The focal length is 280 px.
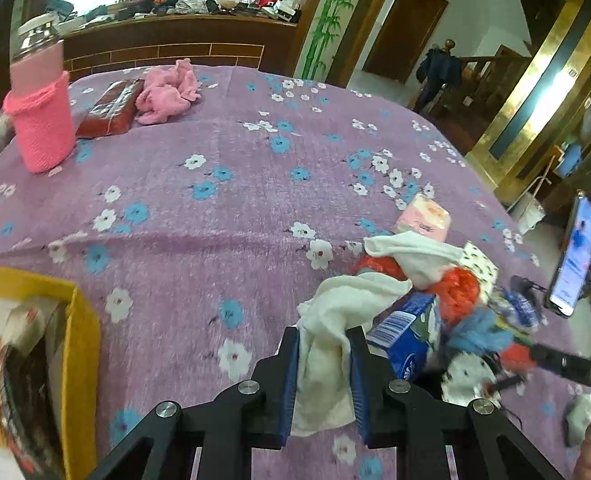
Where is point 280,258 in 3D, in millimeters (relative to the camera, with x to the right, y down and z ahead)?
(-11, 13, 208)

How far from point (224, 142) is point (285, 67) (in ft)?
2.95

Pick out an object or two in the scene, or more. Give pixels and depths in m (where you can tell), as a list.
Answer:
- dark red packet (110,107): 0.274 m
- white cloth (341,316): 0.112 m
- pink cloth (168,92): 0.304 m
- yellow box (79,361)
- pink sleeved bottle (41,106)
- purple flowered tablecloth (211,208): 0.225 m

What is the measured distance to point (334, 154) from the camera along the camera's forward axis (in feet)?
1.09

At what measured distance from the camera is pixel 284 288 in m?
0.19

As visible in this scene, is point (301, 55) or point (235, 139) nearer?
point (235, 139)

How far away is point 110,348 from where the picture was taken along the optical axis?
134 millimetres

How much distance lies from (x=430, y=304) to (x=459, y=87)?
12.847ft

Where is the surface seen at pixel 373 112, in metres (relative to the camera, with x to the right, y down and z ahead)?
(0.145, -0.254, 0.494)

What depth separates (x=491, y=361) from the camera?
142 mm

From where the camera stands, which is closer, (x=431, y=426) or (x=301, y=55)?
(x=431, y=426)

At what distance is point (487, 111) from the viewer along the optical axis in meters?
2.59

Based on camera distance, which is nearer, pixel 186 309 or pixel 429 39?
pixel 186 309

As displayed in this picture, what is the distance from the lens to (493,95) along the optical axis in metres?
2.57

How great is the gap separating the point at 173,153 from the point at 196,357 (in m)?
0.21

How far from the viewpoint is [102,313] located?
14.6cm

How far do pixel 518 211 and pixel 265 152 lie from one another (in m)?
2.92

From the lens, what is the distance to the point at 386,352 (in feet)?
0.41
